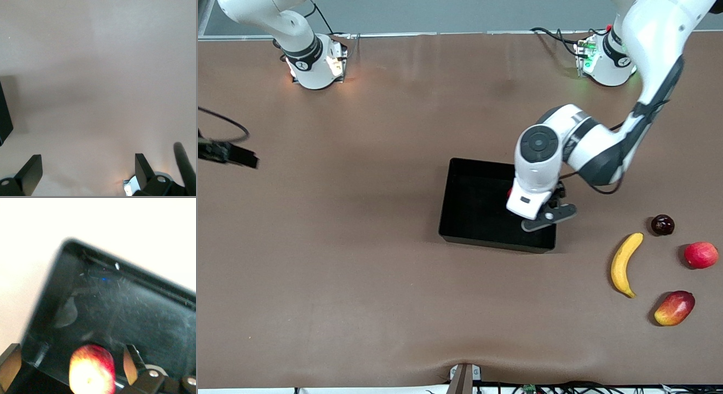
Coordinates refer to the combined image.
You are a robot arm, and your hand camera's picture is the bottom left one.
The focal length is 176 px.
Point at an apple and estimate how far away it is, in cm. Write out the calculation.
Pixel: (92, 370)
Opposite edges: (69, 369), (114, 369)
Apparent size = 114 − 69 = 45 px
True size ≈ 6.2 cm
Depth = focal length × true size / apparent size = 176 × 6.2 / 45 = 24.2 cm
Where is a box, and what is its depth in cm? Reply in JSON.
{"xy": [140, 312], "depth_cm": 28.0}
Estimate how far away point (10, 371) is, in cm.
13.0
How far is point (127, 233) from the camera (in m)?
0.28
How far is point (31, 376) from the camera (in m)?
0.29
